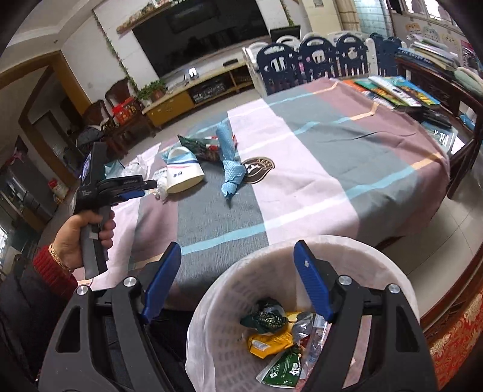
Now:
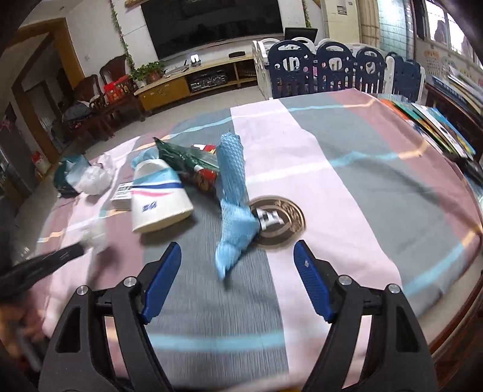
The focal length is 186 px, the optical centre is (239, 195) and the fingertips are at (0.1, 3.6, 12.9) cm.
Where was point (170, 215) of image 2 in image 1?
[191, 177]
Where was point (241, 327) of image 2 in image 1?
[239, 224]
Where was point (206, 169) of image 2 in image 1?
[212, 146]
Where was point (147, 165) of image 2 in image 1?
[176, 150]
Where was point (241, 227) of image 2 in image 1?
[235, 171]
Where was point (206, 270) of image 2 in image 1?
[217, 200]
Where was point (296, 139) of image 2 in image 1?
[271, 123]
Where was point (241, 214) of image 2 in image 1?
[234, 164]
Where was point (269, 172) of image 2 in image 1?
[253, 146]
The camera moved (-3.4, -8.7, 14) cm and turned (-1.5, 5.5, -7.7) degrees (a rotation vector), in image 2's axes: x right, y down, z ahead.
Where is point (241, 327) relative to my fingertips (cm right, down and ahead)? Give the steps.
Same point in image 1: (239, 224)
Lens distortion: too large to triangulate
Depth ≈ 14.0 cm
Right of the camera ≈ 0.2 cm
Down from the camera ≈ 12.1 cm
From the fingertips = (right, down, depth) - fingertips = (0.2, 12.1, 14.0) - (0.1, 3.6, 12.9) = (0.1, 8.5, 1.1) cm
Between the fingers? no
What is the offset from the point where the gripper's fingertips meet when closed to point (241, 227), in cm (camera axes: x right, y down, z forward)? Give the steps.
Same point in image 1: (235, 171)
Lens distortion: small
Without the rotation = (235, 171) rotated by (1.5, -5.5, 7.7) degrees = (221, 164)
Disparity in y = 164 - 227 = -63 px
Pixels from centre = 164 - 195 = -31 px
Depth = (focal length * move down - pixels from centre * move ahead) / disparity = (186 * (-8.7) - (-31) * 14) / (-63) = (-1618.2 - (-434)) / (-63) = -1184.2 / (-63) = 18.8 cm
Right of the camera = (x - centre x) * depth / focal length = (241 - 239) * 18.8 / 186 = 0.2 cm
Down from the camera = (y - centre y) * depth / focal length = (227 - 195) * 18.8 / 186 = 3.2 cm
From the fingertips = (right, down, depth) - fingertips = (0.2, 3.2, 18.8) - (0.1, 3.6, 12.9) = (0.1, -0.4, 5.9) cm
Between the fingers? no
